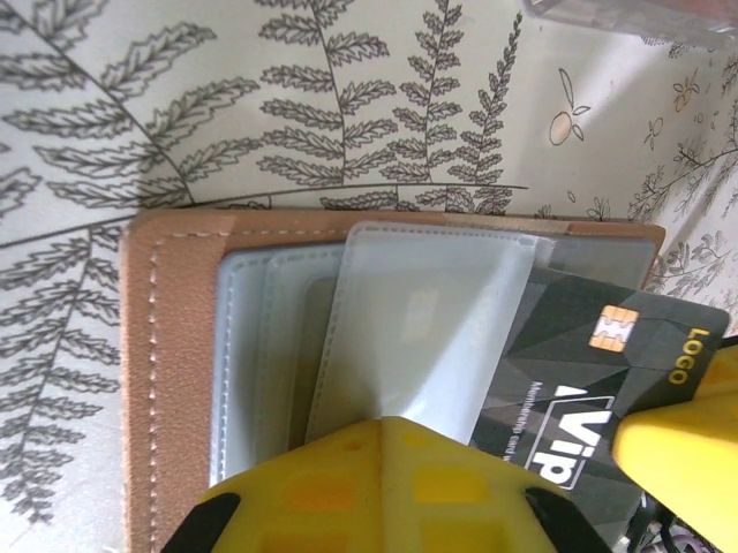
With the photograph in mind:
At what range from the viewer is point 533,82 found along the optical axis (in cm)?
9.5

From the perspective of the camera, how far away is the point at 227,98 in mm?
60

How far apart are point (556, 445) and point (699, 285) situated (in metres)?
0.156

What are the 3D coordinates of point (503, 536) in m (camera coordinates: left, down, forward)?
(-0.016, 0.032, 0.056)

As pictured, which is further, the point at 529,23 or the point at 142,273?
the point at 529,23

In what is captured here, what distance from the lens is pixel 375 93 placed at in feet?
0.241

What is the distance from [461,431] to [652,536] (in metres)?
0.369

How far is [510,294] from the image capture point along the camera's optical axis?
110 millimetres

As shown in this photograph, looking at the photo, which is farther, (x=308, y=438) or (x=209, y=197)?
(x=308, y=438)

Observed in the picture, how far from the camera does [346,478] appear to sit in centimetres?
6.8

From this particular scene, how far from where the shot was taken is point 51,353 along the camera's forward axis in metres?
0.059

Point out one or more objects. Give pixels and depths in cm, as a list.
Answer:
- dark credit card [600,351]: 11.5 cm
- holder [167,381]: 6.9 cm

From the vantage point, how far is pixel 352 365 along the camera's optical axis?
0.291 ft

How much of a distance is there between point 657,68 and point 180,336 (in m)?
0.140

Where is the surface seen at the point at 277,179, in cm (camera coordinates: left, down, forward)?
(1.5, -1.5, 6.9)

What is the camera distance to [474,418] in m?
0.121

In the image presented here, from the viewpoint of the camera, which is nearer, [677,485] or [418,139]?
[418,139]

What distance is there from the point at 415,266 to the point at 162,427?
0.174 ft
